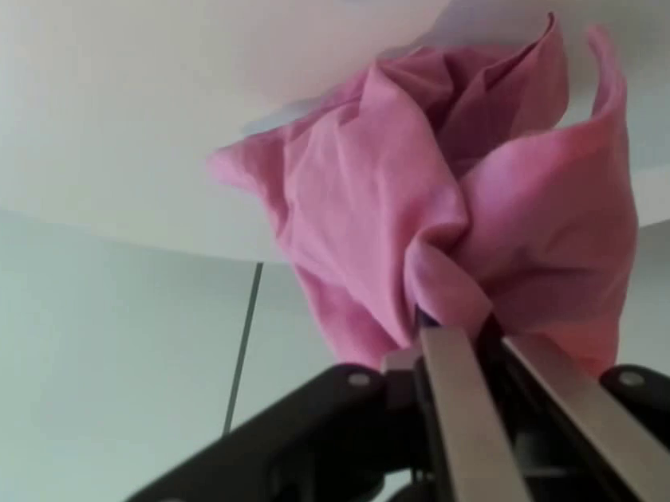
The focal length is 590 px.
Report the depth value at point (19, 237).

118.5 cm.

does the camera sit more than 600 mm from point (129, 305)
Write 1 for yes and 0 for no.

1

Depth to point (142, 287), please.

100.5 cm.

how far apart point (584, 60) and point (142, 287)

85.9 cm.

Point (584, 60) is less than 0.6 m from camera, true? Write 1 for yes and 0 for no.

1

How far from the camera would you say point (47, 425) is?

95.7 cm.

